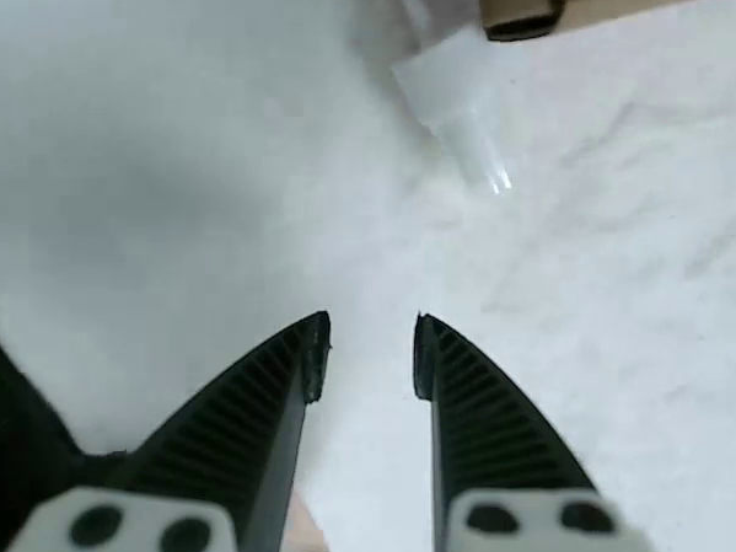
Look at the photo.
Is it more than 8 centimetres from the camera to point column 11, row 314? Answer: Yes
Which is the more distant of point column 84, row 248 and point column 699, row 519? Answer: Point column 699, row 519
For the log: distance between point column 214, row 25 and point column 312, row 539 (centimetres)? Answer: 18.5 centimetres
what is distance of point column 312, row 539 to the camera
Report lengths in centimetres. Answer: 21.9 centimetres
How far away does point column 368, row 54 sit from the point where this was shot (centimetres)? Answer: 15.8 centimetres
